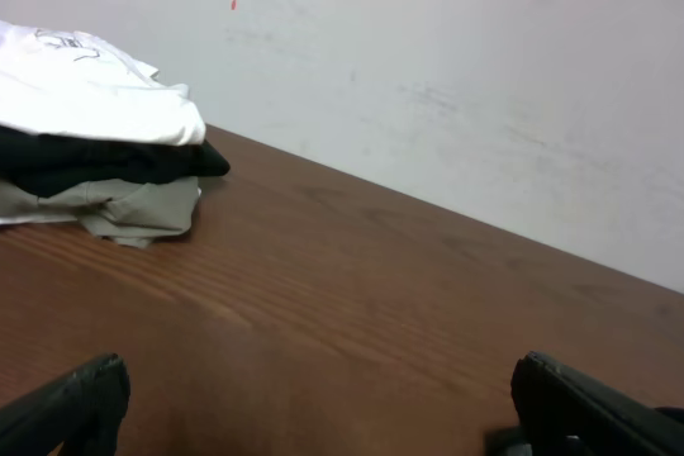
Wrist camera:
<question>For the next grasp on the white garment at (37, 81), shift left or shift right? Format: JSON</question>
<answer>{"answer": "left"}</answer>
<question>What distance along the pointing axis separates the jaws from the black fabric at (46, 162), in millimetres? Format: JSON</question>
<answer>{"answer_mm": 201}</answer>
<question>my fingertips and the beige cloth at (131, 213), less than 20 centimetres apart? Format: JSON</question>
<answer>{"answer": false}</answer>
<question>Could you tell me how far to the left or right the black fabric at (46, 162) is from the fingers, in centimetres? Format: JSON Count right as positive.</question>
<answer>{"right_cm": -19}</answer>
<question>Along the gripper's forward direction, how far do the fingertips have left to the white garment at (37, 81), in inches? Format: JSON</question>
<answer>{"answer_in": 9}</answer>
